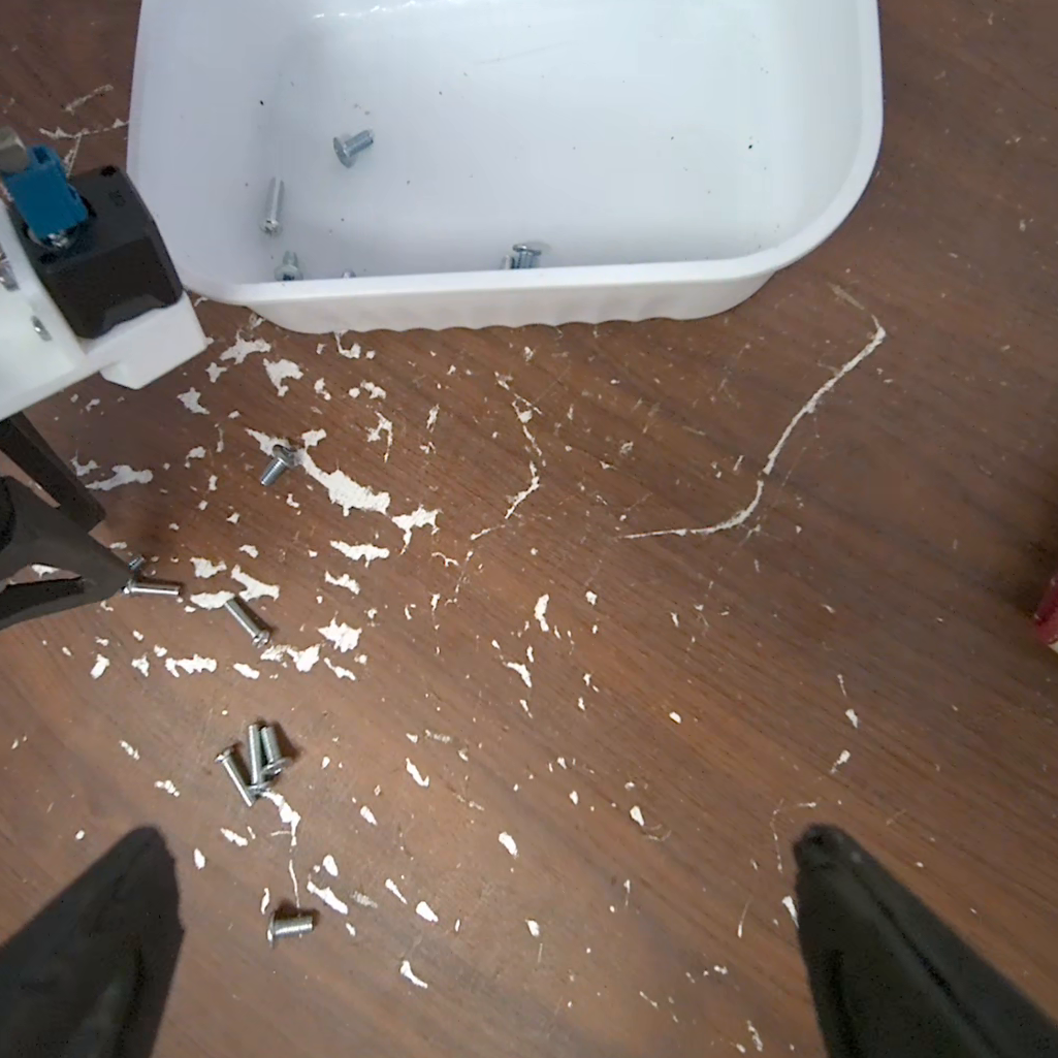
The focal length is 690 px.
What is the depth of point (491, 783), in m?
0.257
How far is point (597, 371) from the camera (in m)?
0.273
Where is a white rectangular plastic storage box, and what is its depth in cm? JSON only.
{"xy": [600, 50], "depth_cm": 28.8}
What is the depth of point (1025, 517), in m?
0.244
